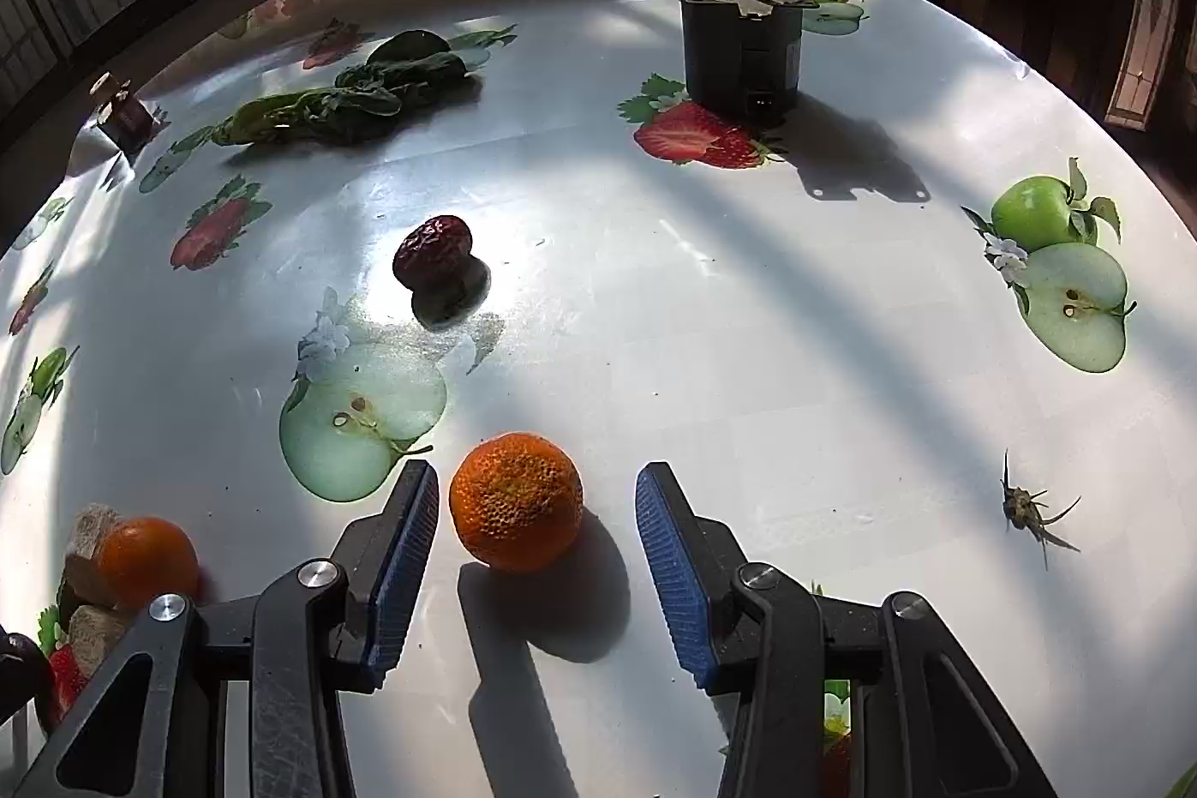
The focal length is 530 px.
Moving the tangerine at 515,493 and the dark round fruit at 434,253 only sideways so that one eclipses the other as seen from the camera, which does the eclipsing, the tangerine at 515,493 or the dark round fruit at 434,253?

the tangerine

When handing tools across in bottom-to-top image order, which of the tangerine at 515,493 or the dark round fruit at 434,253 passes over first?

the tangerine

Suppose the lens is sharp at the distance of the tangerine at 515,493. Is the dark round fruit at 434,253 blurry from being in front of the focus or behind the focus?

behind the focus

